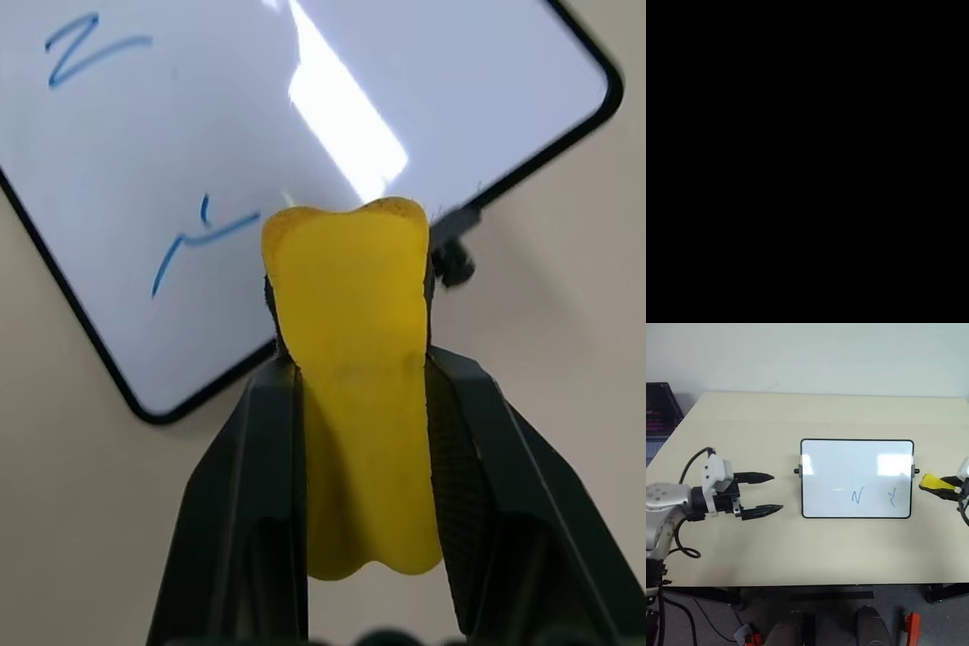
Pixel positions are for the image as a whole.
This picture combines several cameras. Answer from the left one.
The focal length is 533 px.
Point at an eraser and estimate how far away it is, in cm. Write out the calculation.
Position in the image: (358, 392)
Edge pixels: (343, 212), (366, 563)
Size in the image = sqrt((366 - 343)**2 + (563 - 212)**2) = 352 px
Real size ~ 6.1 cm
Depth = focal length * real size / size in the image = 533 * 6.1 / 352 = 9.2 cm
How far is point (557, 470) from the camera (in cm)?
6.6
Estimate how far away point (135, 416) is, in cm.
21.1
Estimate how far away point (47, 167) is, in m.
0.214
